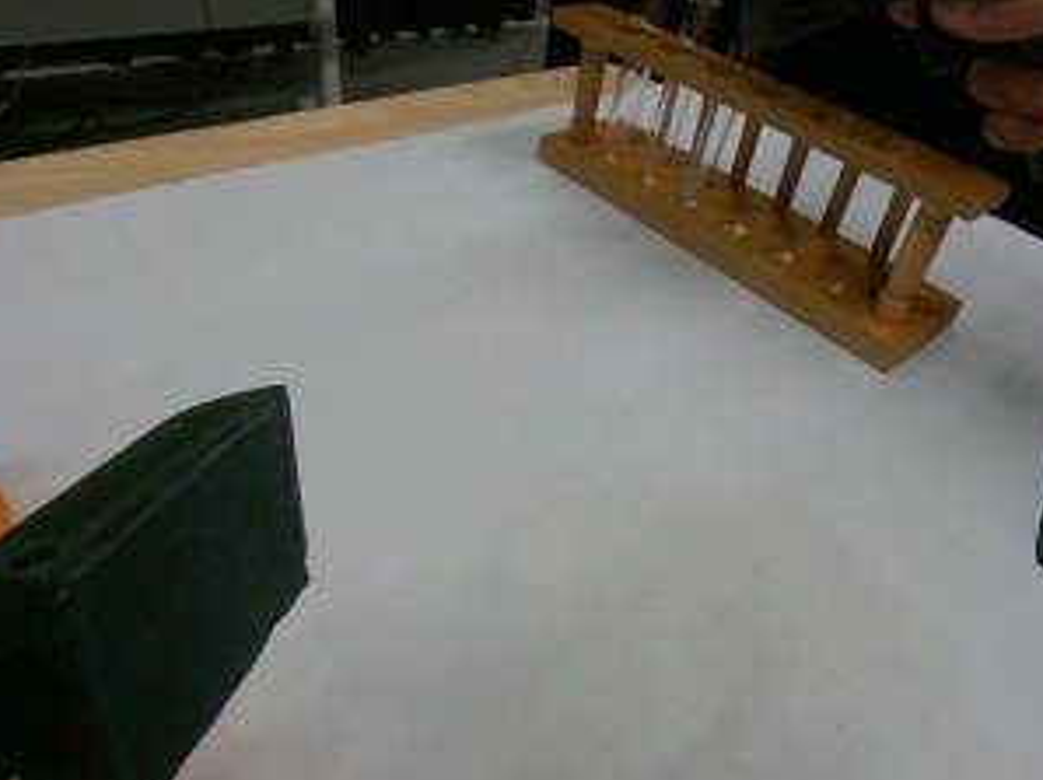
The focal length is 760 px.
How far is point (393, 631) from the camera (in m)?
0.213
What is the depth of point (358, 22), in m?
2.162
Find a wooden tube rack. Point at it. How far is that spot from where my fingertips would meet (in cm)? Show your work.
Where the fingertips would meet: pixel (668, 433), depth ≈ 11.2 cm
Wooden tube rack: pixel (848, 288), depth ≈ 36.5 cm
Ahead = object depth - fingertip depth = 36.5 - 11.2 = 25.3 cm
Right of the fingertips ≈ 11.1 cm
Down from the fingertips ≈ -5.5 cm
Distance = √(ahead² + right² + down²) = √(25.3² + 11.1² + (-5.5)²) = 28.2 cm
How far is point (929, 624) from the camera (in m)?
0.242
